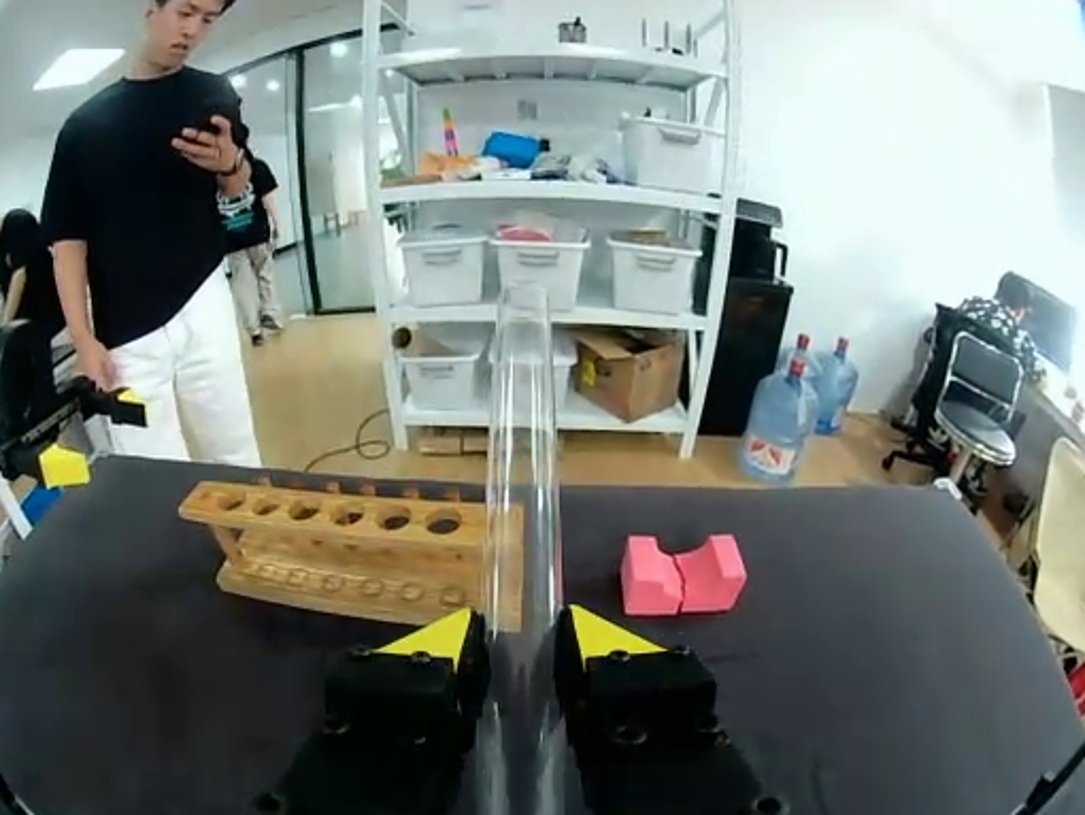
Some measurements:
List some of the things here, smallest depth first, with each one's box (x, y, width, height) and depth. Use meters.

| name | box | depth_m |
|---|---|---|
| pink block | [621, 536, 62, 81] | 0.276 |
| pink block | [674, 534, 73, 79] | 0.283 |
| wooden test tube rack | [179, 481, 342, 149] | 0.311 |
| white storage bin | [621, 117, 100, 77] | 1.117 |
| white metal shelf | [381, 179, 342, 36] | 1.205 |
| white storage bin | [491, 228, 98, 85] | 1.285 |
| white storage bin | [608, 236, 94, 79] | 1.330 |
| white storage bin | [400, 226, 85, 80] | 1.335 |
| white metal shelf | [387, 287, 319, 45] | 1.424 |
| blue water jug | [740, 355, 77, 130] | 1.440 |
| cardboard box | [574, 330, 111, 91] | 1.514 |
| white storage bin | [400, 326, 87, 83] | 1.555 |
| white storage bin | [551, 332, 28, 74] | 1.593 |
| white metal shelf | [400, 389, 289, 45] | 1.669 |
| blue water jug | [815, 338, 44, 96] | 1.704 |

